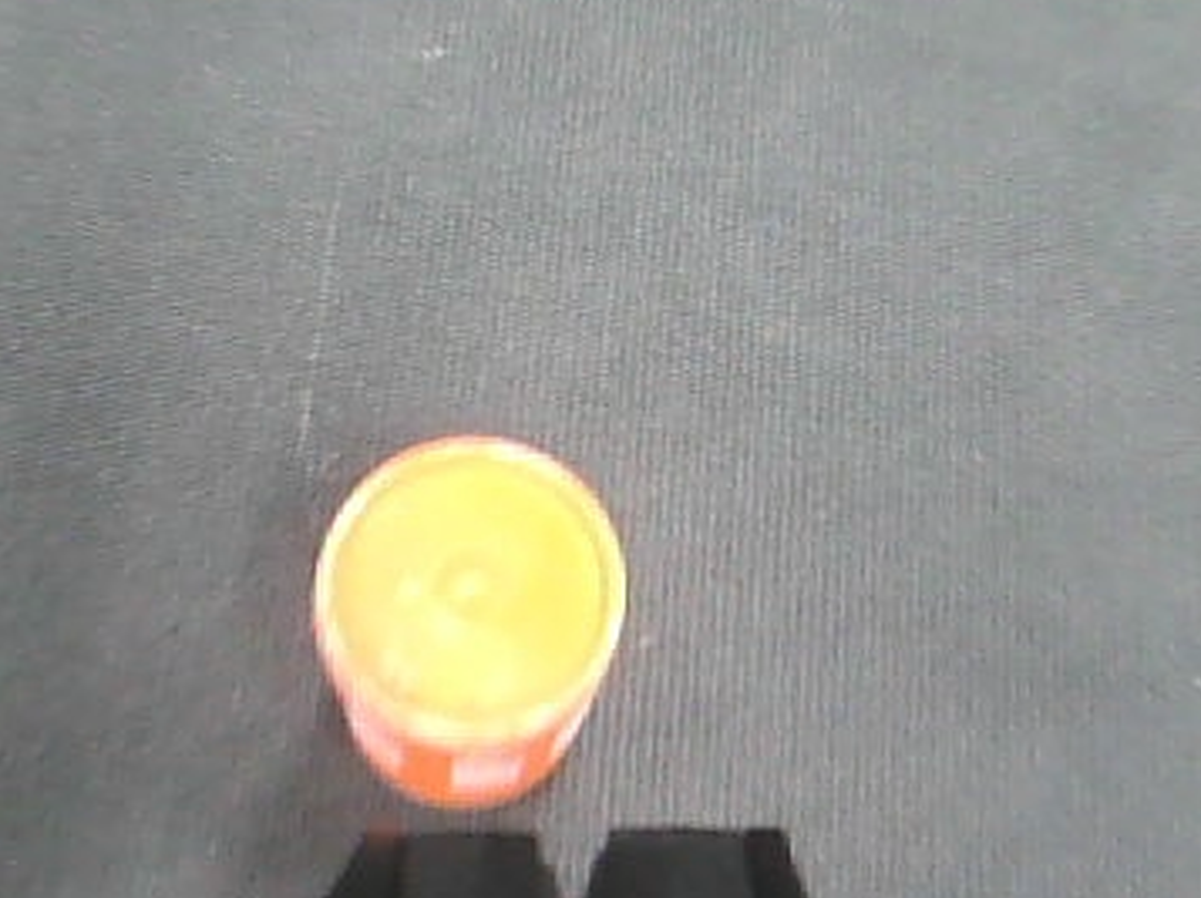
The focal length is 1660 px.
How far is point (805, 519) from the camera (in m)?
0.329
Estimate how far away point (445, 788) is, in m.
0.281
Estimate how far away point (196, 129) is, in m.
0.352
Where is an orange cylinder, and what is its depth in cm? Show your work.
Pixel: (472, 573)
Opposite edges: (323, 548), (597, 685)
Span in the image = sqrt((597 - 323)^2 + (685 - 548)^2) = 306 px
Actual span: about 4.5 cm
Depth = focal length * actual span / span in the image = 1660 * 4.5 / 306 = 24.4 cm
